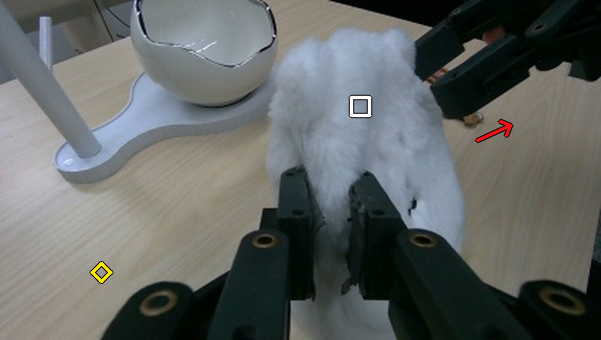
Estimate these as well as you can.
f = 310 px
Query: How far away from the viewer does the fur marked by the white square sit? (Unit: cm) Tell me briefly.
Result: About 11.5 cm from the camera.
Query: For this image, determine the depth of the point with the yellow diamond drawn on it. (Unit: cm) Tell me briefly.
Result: Its depth is about 21.0 cm.
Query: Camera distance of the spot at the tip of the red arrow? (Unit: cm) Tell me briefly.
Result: About 31.4 cm from the camera.
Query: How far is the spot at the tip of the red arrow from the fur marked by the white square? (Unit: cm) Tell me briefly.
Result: I get 27.9 cm.
